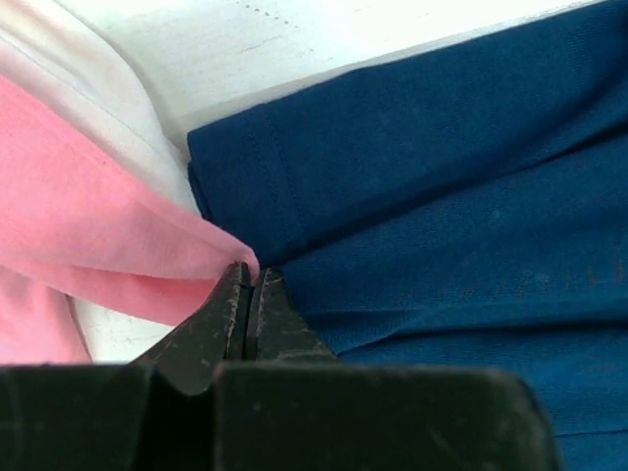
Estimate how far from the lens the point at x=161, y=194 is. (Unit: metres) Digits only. 0.158
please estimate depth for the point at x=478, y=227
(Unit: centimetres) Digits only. 15.5
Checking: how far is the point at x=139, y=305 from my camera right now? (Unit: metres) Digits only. 0.173
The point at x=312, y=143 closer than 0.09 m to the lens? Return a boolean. False
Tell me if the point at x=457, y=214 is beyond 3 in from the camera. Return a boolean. True
